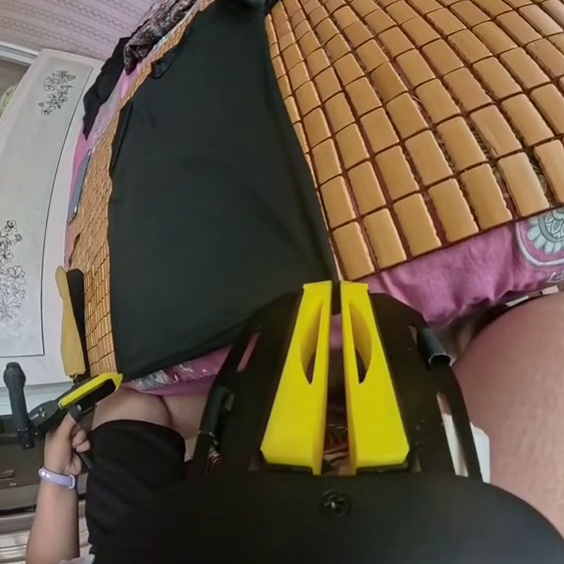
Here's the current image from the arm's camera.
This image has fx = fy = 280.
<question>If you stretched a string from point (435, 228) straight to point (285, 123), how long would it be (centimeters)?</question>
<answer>approx. 17 cm</answer>
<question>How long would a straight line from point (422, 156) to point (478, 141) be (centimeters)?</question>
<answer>approx. 4 cm</answer>
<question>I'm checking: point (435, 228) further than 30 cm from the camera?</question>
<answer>nope</answer>
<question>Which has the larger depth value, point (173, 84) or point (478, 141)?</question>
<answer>point (173, 84)</answer>
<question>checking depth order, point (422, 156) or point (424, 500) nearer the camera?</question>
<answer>point (424, 500)</answer>
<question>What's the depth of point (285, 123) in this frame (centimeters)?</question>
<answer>approx. 24 cm</answer>
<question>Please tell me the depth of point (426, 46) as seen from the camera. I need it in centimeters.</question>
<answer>approx. 15 cm</answer>
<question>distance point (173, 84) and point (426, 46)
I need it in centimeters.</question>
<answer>approx. 47 cm</answer>
